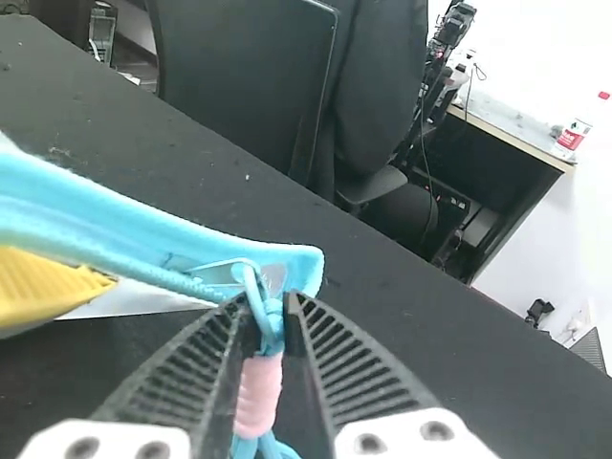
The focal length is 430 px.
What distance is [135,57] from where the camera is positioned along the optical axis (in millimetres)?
2401

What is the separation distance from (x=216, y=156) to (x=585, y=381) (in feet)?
1.36

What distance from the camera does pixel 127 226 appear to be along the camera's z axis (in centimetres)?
12.5

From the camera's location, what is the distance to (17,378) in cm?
22.5

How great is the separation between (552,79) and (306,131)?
3.241 feet

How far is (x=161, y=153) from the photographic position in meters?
0.44

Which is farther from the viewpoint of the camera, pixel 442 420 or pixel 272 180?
pixel 272 180

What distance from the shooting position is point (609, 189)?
3.537 feet

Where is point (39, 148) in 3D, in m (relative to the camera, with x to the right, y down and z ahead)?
(-0.228, -0.066, 0.381)

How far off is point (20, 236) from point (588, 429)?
0.41 metres

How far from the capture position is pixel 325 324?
0.12 meters

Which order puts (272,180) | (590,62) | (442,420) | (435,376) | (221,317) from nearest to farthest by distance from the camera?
(442,420), (221,317), (435,376), (272,180), (590,62)

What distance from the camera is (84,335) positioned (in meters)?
0.26

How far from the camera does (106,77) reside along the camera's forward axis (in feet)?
1.75

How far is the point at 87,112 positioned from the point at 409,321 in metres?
0.38

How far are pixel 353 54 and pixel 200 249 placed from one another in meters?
0.56

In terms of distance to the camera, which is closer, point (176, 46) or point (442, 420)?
point (442, 420)

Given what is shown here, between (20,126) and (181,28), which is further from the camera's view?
(181,28)

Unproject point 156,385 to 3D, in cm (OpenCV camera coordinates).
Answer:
(-2.9, 3.2, 8.7)

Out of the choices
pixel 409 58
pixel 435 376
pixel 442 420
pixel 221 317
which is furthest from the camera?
pixel 409 58

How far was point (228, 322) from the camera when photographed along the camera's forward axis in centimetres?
11.6

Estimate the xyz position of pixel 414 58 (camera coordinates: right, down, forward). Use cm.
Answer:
(16.5, -23.8, 62.5)

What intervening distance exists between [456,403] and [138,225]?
0.28 m
